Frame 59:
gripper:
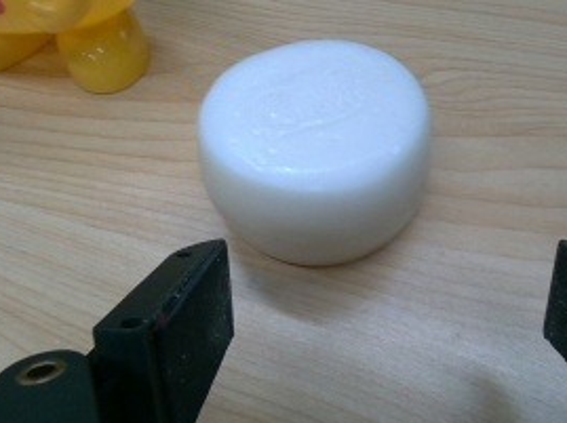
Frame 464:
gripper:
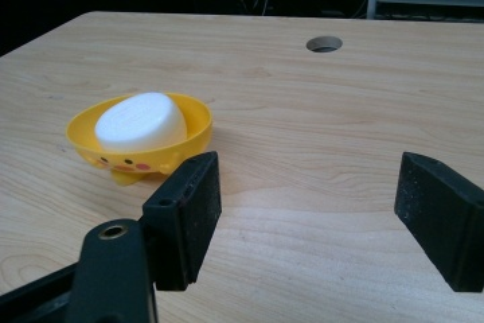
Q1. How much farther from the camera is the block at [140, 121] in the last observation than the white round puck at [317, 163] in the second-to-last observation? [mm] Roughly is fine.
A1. 108 millimetres.

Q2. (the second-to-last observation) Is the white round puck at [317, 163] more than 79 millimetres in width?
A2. Nope.

